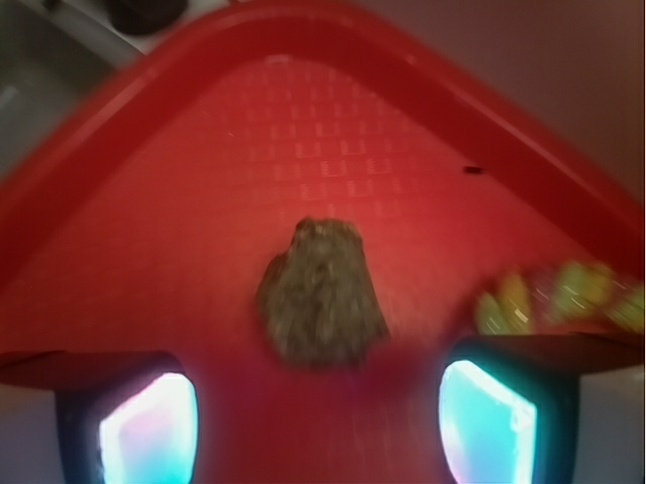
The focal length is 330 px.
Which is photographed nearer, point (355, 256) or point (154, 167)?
point (355, 256)

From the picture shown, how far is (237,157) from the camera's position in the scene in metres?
0.117

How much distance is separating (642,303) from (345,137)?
0.374ft

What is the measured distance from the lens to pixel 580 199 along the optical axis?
0.106 meters

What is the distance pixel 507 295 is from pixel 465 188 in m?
0.042

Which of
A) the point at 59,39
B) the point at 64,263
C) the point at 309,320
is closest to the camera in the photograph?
the point at 309,320

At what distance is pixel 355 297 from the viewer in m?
0.078

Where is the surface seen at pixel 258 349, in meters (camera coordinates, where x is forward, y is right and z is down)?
(0.100, -0.014, 0.031)

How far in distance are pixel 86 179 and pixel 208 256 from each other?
0.161 ft

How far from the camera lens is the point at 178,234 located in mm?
109

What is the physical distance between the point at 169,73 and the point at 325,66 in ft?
0.193

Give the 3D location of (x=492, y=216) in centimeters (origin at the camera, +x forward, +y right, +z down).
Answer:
(11.6, 6.6, -1.1)

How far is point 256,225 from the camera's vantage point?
0.111 metres

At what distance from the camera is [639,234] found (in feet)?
0.326

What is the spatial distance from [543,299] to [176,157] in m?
0.128

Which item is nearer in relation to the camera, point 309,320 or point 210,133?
point 309,320

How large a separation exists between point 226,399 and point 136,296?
0.042 metres

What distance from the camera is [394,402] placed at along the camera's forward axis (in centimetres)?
9.8

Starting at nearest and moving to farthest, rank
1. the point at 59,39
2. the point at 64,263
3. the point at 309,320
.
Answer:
the point at 309,320
the point at 64,263
the point at 59,39

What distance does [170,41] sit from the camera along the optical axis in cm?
11.3

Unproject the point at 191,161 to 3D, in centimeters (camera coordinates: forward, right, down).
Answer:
(11.6, -4.1, -3.0)

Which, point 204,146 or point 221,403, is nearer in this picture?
point 221,403

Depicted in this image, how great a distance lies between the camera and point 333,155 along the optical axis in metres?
0.119
